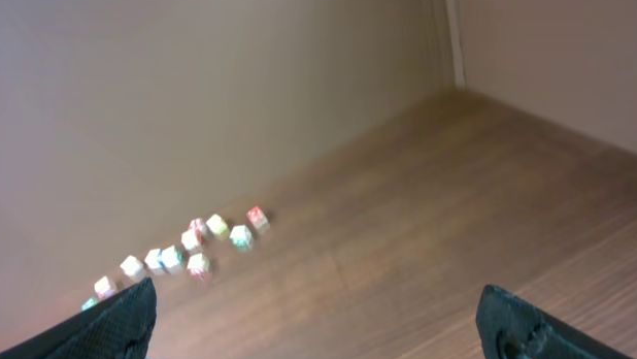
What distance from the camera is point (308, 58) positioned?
703mm

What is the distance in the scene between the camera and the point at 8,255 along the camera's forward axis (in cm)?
71.0

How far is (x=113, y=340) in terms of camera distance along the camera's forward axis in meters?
0.076

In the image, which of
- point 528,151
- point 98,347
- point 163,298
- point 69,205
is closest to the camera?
point 98,347

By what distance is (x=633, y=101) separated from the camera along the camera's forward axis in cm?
48.5

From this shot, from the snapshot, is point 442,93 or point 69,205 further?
point 442,93

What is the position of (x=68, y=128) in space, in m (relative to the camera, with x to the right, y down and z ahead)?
(-0.474, -0.097, 0.625)

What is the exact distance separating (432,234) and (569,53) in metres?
0.374

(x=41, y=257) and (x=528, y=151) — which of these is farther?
(x=41, y=257)

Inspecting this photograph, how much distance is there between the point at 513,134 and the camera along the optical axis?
0.632 metres

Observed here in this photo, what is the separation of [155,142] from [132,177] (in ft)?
0.319

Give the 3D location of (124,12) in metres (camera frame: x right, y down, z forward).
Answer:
(-0.334, -0.286, 0.565)

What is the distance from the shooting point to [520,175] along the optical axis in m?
0.557

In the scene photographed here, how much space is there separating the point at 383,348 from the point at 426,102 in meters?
0.591

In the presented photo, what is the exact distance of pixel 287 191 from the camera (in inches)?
30.02

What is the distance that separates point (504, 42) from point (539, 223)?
14.86 inches

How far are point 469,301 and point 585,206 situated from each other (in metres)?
0.223

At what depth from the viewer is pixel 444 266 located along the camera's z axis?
1.601 ft

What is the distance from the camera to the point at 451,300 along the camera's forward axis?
448mm

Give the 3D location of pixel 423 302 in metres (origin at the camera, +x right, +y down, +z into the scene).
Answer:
(0.144, 0.169, 0.460)

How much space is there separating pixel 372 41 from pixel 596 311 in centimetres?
60.3

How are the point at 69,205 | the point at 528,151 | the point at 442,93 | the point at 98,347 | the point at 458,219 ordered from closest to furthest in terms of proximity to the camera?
the point at 98,347, the point at 458,219, the point at 528,151, the point at 69,205, the point at 442,93

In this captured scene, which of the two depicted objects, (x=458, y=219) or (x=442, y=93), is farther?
(x=442, y=93)
